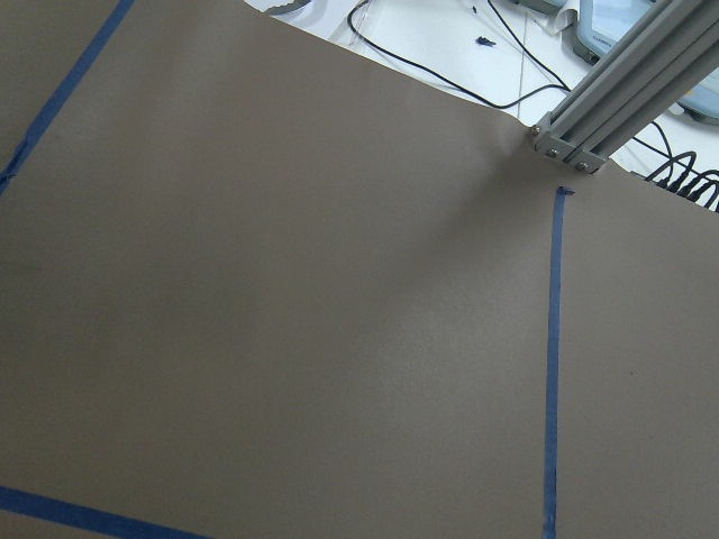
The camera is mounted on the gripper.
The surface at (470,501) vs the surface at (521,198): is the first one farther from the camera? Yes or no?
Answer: No.
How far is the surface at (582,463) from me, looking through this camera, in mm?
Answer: 367
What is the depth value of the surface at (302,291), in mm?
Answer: 356
